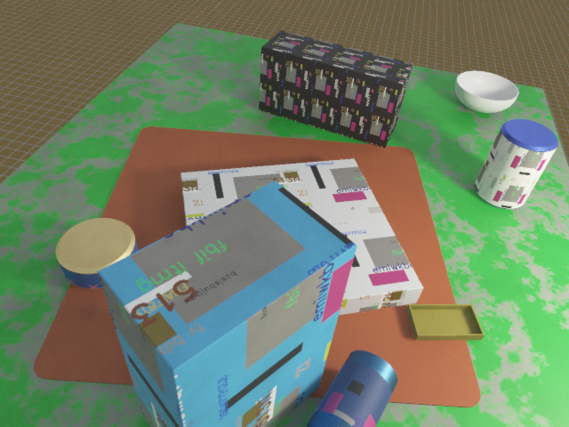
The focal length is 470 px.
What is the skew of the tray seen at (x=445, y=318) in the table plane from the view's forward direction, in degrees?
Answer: 83°
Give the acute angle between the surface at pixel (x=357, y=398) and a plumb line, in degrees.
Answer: 85°
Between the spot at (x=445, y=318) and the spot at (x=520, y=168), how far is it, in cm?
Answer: 24.2 cm
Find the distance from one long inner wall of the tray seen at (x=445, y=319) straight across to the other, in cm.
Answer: 3.7 cm
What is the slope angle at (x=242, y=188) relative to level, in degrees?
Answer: 0°
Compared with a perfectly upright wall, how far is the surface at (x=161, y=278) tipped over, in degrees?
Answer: 90°
